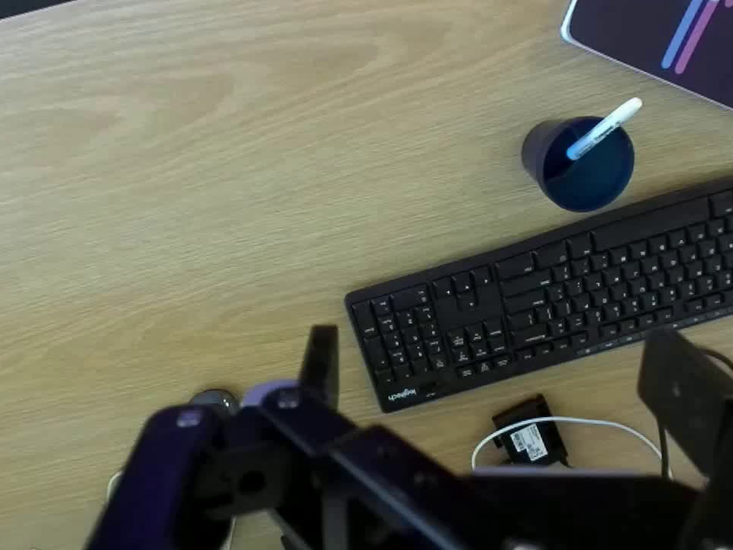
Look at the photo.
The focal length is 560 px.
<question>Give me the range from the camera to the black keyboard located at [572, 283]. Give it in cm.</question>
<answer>54.2cm</answer>
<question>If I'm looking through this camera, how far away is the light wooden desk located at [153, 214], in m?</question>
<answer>0.530m</answer>
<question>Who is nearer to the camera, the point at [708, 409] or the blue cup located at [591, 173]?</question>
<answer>the point at [708, 409]</answer>
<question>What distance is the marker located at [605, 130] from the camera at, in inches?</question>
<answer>16.4in</answer>
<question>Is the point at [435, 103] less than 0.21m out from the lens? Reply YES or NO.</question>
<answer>NO</answer>
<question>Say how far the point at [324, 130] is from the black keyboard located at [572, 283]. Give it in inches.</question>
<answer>11.0in</answer>
